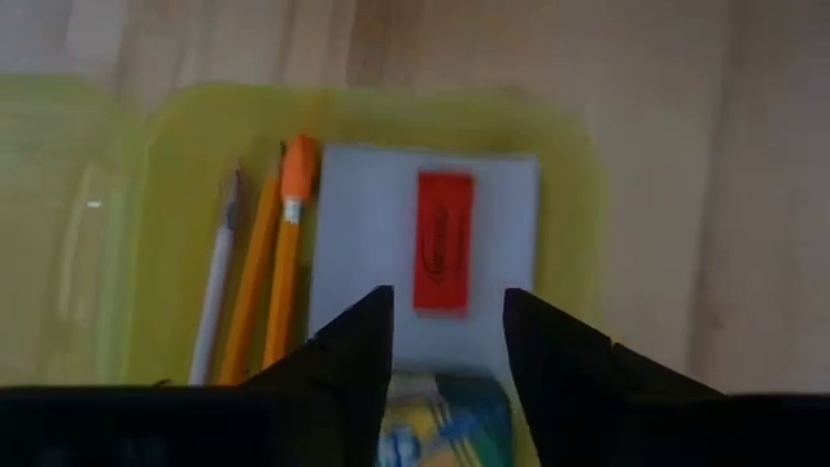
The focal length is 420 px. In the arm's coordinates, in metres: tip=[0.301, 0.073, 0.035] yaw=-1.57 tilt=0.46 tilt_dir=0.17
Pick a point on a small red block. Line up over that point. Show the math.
Small red block: pixel (442, 243)
Where the gripper would land: (456, 303)
Error right in the image ~ -0.005 m
Error up in the image ~ 0.020 m
Image right, in the arm's axes = (cos(yaw), sin(yaw)) = (cos(-1.57), sin(-1.57)) = (0.001, -1.000)
Image up, in the arm's axes = (-sin(yaw), cos(yaw)) = (1.000, 0.001)
Move = error right * image right + error up * image up = -0.005 * (0.001, -1.000) + 0.020 * (1.000, 0.001) = (0.020, 0.005) m
New position = tip + move = (0.301, 0.073) + (0.020, 0.005) = (0.321, 0.078) m
Length of the move = sqrt(0.020**2 + 0.005**2) = 0.021 m
Lined up before moving (within 0.02 m)? 0.021 >= 0.02, so no
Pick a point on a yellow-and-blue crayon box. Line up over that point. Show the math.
Yellow-and-blue crayon box: pixel (441, 409)
Where the gripper would land: (456, 303)
Error right in the image ~ -0.005 m
Error up in the image ~ -0.033 m
Image right, in the arm's axes = (cos(yaw), sin(yaw)) = (cos(-1.57), sin(-1.57)) = (0.001, -1.000)
Image up, in the arm's axes = (-sin(yaw), cos(yaw)) = (1.000, 0.001)
Move = error right * image right + error up * image up = -0.005 * (0.001, -1.000) + (-0.033) * (1.000, 0.001) = (-0.033, 0.005) m
New position = tip + move = (0.301, 0.073) + (-0.033, 0.005) = (0.268, 0.078) m
Length of the move = sqrt((-0.033)**2 + 0.005**2) = 0.033 m
Lined up before moving (within 0.02 m)? 0.033 >= 0.02, so no
